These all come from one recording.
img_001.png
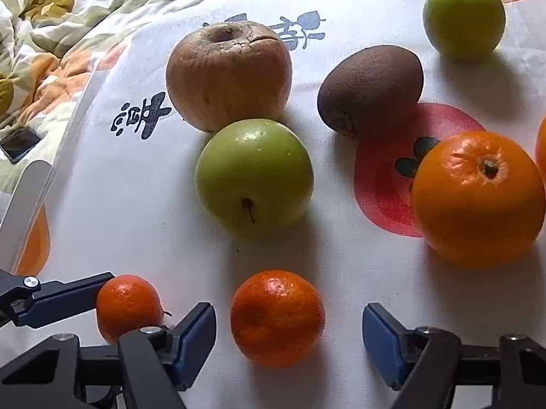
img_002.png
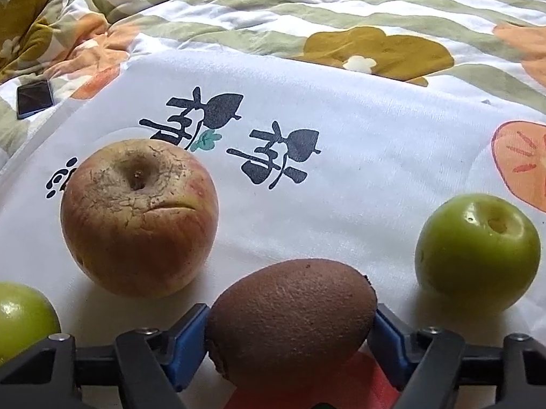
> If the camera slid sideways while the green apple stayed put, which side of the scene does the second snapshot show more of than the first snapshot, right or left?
left
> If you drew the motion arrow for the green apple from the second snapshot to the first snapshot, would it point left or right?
left
